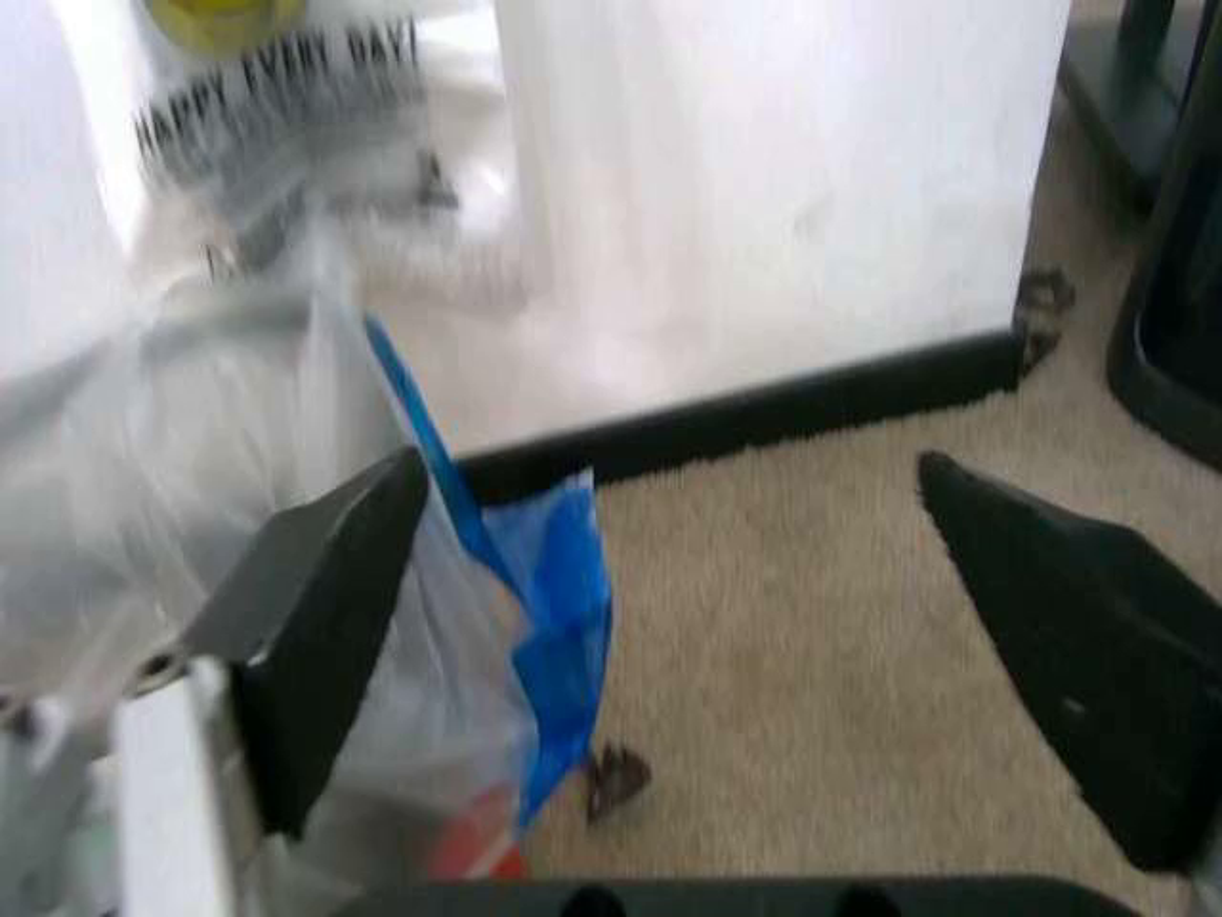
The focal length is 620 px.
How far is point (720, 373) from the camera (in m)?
0.524
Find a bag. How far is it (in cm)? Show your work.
Pixel: (243, 115)
Edges: (96, 151), (512, 151)
Span in the image = 512 − 96 = 416 px
Actual span ≈ 25.7 cm
Distance = focal length × actual span ÷ span in the image = 620 × 25.7 ÷ 416 = 38.3 cm
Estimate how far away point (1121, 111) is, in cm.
68.2
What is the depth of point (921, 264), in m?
0.492
